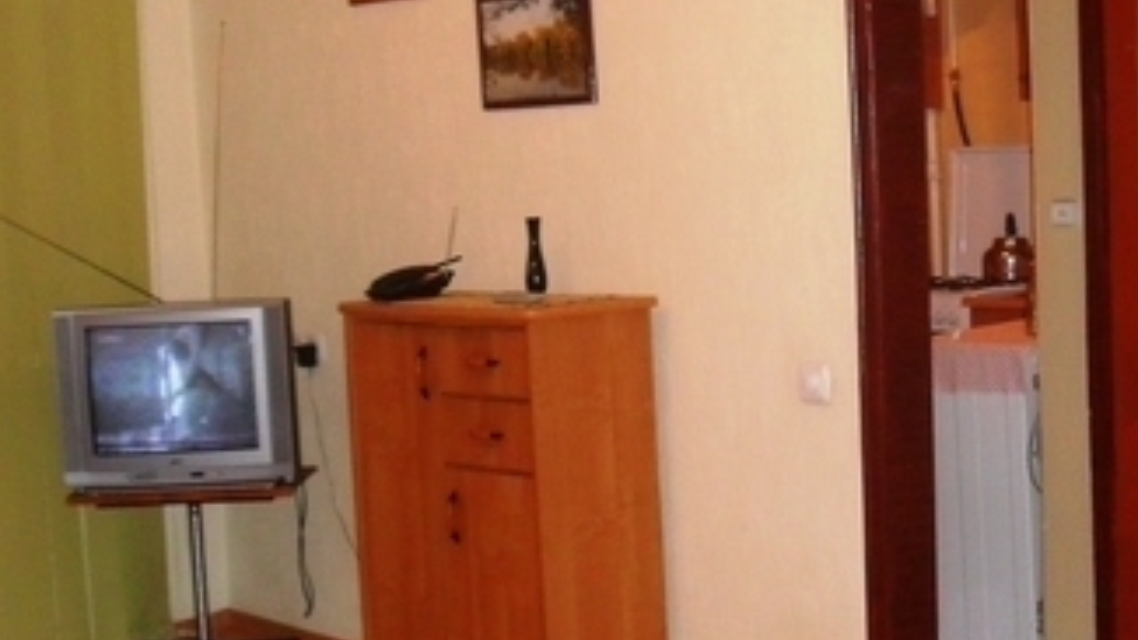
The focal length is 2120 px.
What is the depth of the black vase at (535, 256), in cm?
495.0
